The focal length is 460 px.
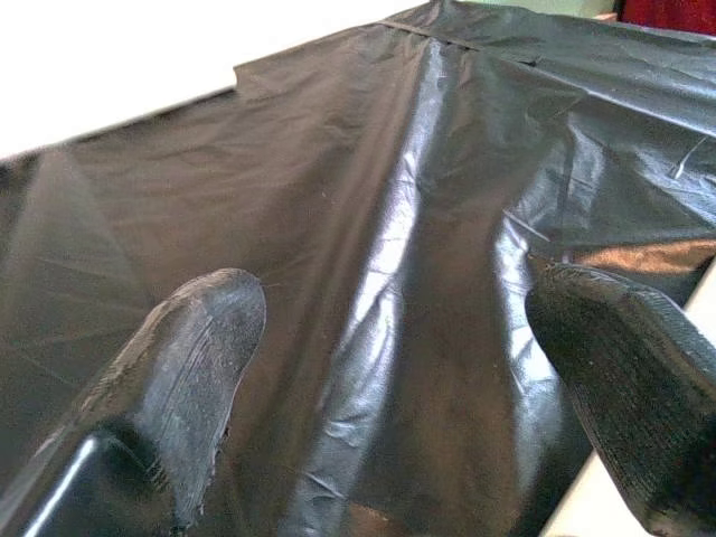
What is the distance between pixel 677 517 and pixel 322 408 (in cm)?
12.6

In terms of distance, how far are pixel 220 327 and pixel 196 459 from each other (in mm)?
20

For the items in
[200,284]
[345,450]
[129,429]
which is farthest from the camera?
[345,450]

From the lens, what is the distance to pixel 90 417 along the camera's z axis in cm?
5.6

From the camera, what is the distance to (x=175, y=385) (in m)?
0.06

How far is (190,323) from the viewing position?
0.07 m

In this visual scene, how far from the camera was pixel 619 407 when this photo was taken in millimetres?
71

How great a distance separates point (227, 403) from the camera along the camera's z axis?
80 millimetres

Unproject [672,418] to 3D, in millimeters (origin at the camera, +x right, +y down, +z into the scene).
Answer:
(42, 20, 61)

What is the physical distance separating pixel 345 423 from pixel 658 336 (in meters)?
0.13

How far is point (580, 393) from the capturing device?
84 millimetres

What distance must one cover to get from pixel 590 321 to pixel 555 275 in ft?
0.05

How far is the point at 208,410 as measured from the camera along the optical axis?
7.1 centimetres

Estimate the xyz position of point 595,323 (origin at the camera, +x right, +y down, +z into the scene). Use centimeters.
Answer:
(4.0, 0.9, 7.7)

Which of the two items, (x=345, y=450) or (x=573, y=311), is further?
(x=345, y=450)

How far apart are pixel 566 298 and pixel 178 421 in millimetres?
70

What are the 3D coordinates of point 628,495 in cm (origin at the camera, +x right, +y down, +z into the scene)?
(4.2, 3.6, 7.2)

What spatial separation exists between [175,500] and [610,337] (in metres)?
0.07

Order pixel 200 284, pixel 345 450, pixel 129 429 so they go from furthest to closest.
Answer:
pixel 345 450 > pixel 200 284 > pixel 129 429

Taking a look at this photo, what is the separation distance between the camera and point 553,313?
0.299 ft

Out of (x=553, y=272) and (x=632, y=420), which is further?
(x=553, y=272)

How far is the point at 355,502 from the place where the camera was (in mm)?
159

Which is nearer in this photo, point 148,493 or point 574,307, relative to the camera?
point 148,493
